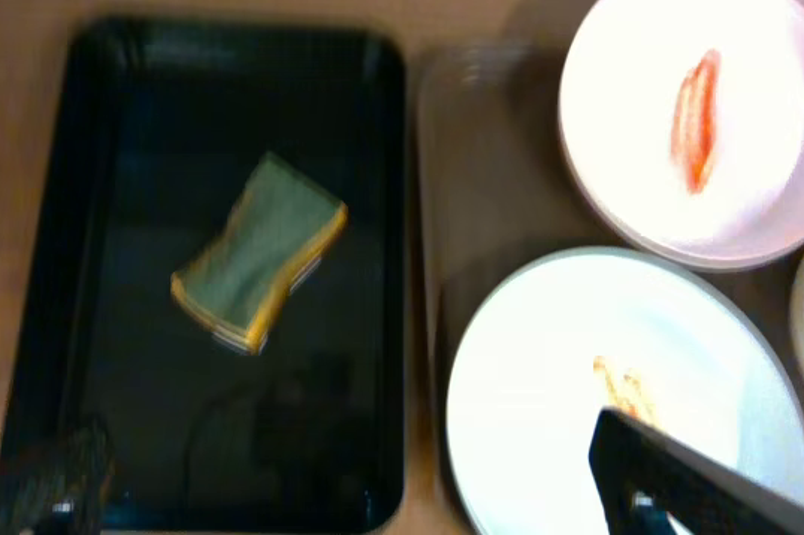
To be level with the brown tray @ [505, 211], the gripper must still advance 21.1 cm.
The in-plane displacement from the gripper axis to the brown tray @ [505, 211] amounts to 9.2 cm right and 2.8 cm down.
